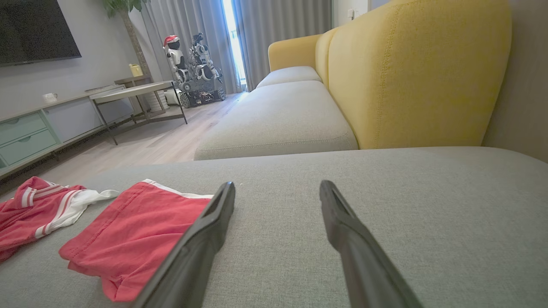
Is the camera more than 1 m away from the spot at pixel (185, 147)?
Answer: yes
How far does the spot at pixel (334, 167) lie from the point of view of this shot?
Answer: Roughly 40.0 cm.
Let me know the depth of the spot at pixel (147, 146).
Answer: 187.8 cm or so.
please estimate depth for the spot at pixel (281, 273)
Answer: The depth is 23.0 cm.
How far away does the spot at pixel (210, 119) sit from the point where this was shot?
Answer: 243.2 cm, roughly.
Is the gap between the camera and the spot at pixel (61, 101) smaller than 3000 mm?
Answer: yes
